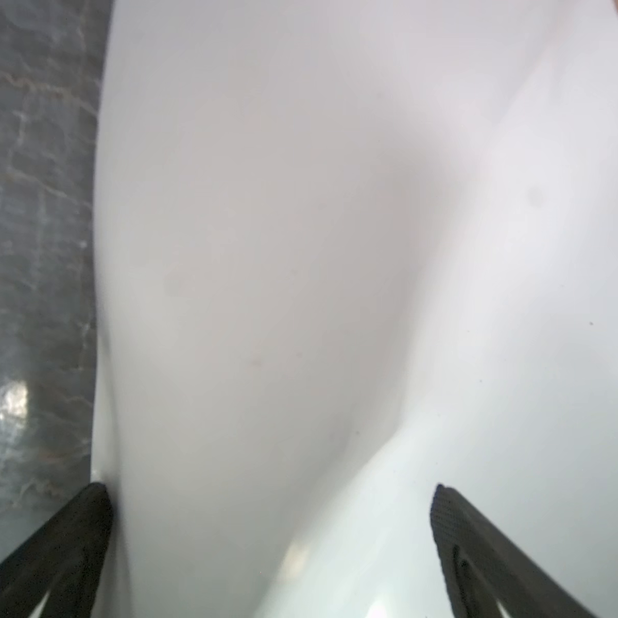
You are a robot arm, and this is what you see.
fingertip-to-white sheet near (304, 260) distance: 6.4 centimetres
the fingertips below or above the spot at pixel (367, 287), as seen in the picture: below
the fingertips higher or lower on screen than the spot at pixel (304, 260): lower
